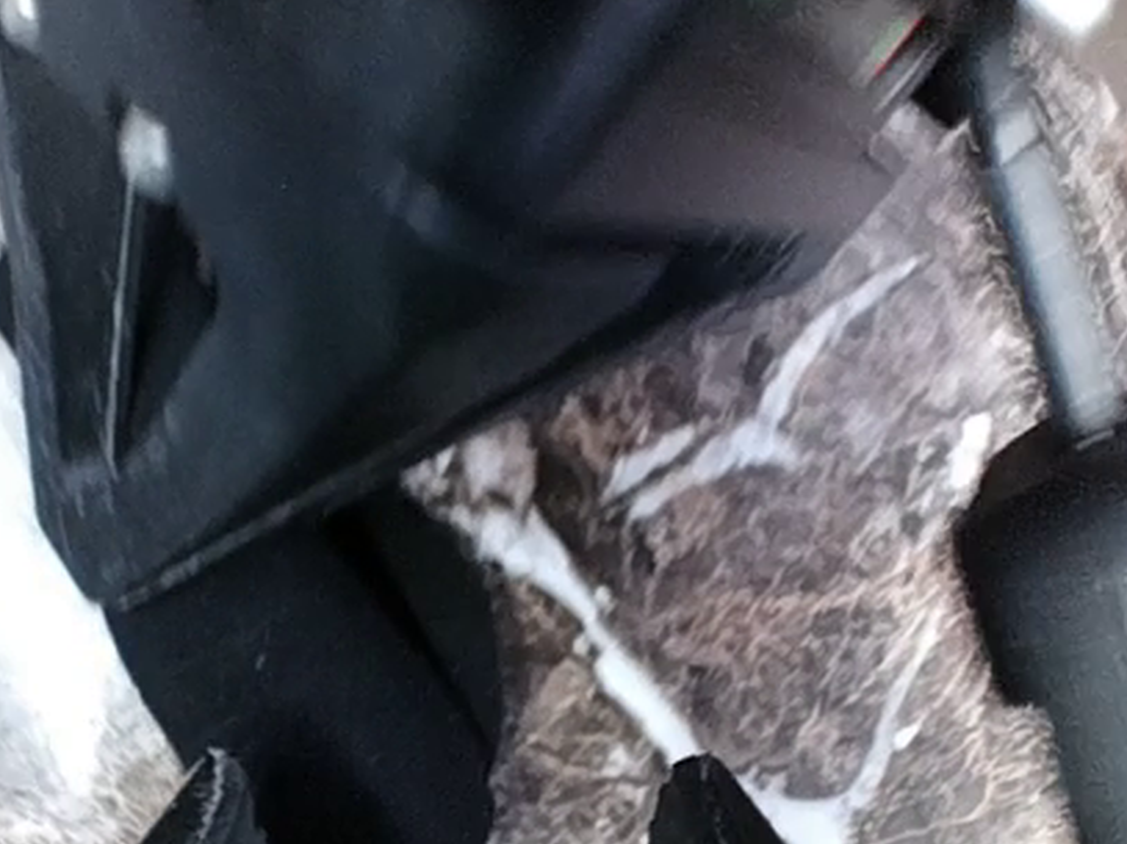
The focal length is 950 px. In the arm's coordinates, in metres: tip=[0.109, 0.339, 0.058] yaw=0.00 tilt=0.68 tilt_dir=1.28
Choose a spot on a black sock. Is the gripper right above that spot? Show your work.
Black sock: at (319, 742)
Spot straight below the gripper: (402, 733)
Offset right in the picture ~ -0.010 m
Offset up in the picture ~ 0.000 m
Picture right, in the arm's axes = (cos(yaw), sin(yaw)) = (cos(0.00), sin(0.00)) = (1.000, 0.000)
Picture up, in the arm's axes = (-sin(yaw), cos(yaw)) = (0.000, 1.000)
Move = offset right * picture right + offset up * picture up = -0.010 * (1.000, 0.000) + 0.000 * (0.000, 1.000) = (-0.010, 0.000) m
Goal = tip + move = (0.109, 0.339) + (-0.010, 0.000) = (0.099, 0.339) m
Length of the move = sqrt((-0.010)**2 + 0.000**2) = 0.010 m
Lined up (within 0.02 m)? 0.010 < 0.02, so yes
